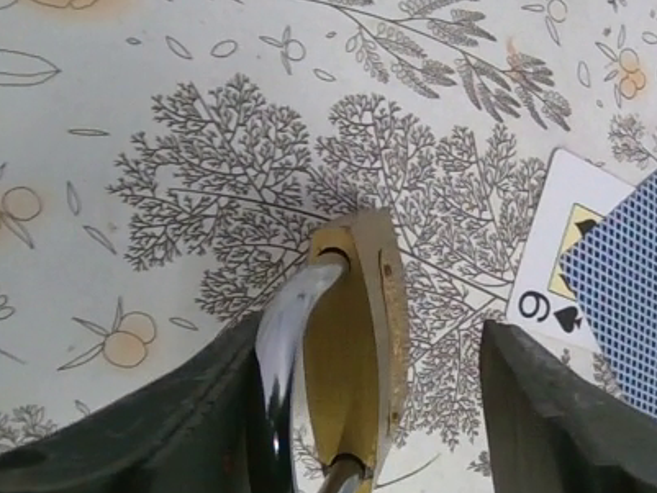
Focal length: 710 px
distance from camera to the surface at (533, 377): 10cm
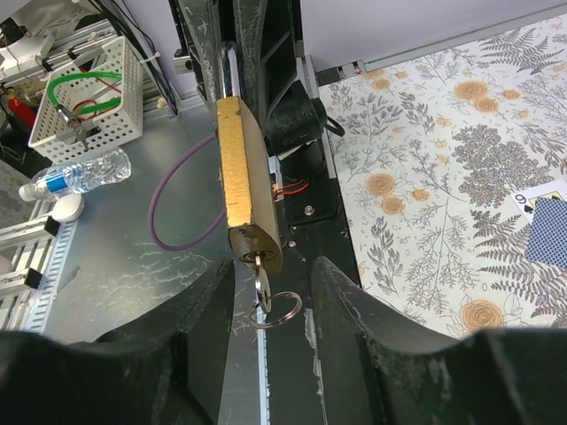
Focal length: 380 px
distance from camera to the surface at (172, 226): 60cm
